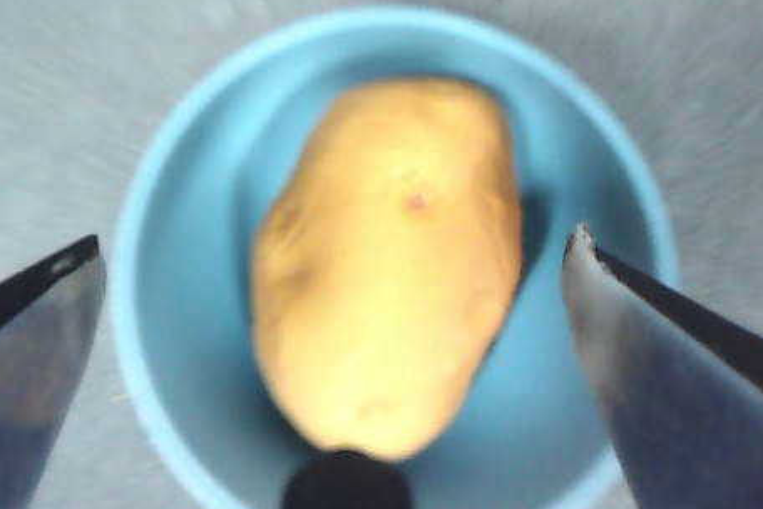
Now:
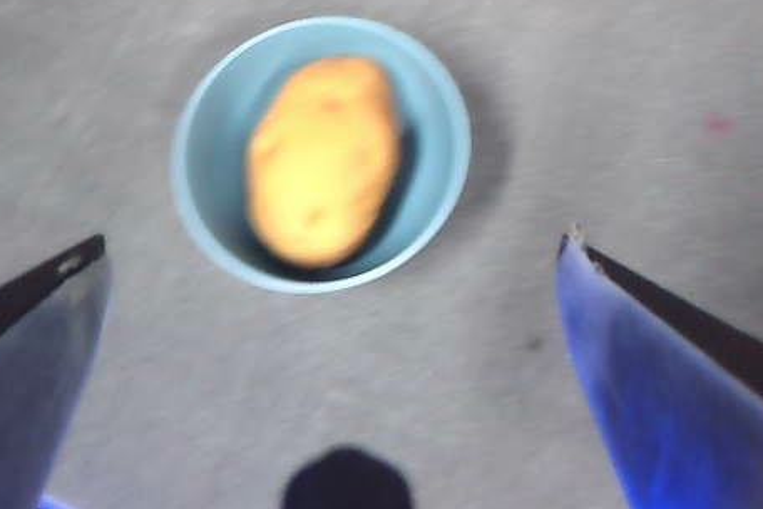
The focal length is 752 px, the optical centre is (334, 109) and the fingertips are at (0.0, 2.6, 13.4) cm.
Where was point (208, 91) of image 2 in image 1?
[175, 143]
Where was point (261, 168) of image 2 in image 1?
[280, 304]
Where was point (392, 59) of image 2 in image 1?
[506, 78]
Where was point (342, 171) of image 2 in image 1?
[433, 336]
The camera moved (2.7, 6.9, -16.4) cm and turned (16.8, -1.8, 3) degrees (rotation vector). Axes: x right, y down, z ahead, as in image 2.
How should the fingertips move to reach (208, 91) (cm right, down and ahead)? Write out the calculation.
In image 1: (175, 143)
Lens distortion: small
Corrected for the turn = (175, 143) rotated by (-16.8, 1.8, -3) degrees = (199, 381)
Parallax in y = 381 - 91 = 290 px
Pixels from centre = 381 - 109 = 272 px
Depth = (focal length * move down - pixels from centre * move ahead) / parallax = (752 * 6.9 - 272 * (-16.4)) / 290 = (5188.8 - (-4460.8)) / 290 = 9649.6 / 290 = 33.3 cm
Right of the camera = (x - centre x) * depth / focal length = (208 - 334) * 33.3 / 752 = -5.6 cm
Down from the camera = (y - centre y) * depth / focal length = (91 - 109) * 33.3 / 752 = -0.8 cm
Offset = (right, down, depth) - fingertips = (-5.6, -0.8, 33.3) - (0.0, 2.6, 13.4) = (-5.6, -3.4, 19.9) cm
Between the fingers? no
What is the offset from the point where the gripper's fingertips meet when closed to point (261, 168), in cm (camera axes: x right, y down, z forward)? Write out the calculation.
In image 1: (280, 304)
Lens distortion: small
Corrected for the turn = (280, 304) rotated by (-16.8, 1.8, -3) degrees = (316, 569)
Parallax in y = 569 - 168 = 401 px
Pixels from centre = 569 - 109 = 460 px
Depth = (focal length * move down - pixels from centre * move ahead) / parallax = (752 * 6.9 - 460 * (-16.4)) / 401 = (5188.8 - (-7544)) / 401 = 12732.8 / 401 = 31.8 cm
Right of the camera = (x - centre x) * depth / focal length = (261 - 334) * 31.8 / 752 = -3.1 cm
Down from the camera = (y - centre y) * depth / focal length = (168 - 109) * 31.8 / 752 = 2.5 cm
Offset = (right, down, depth) - fingertips = (-3.1, 2.5, 31.8) - (0.0, 2.6, 13.4) = (-3.1, -0.1, 18.4) cm
Between the fingers? no
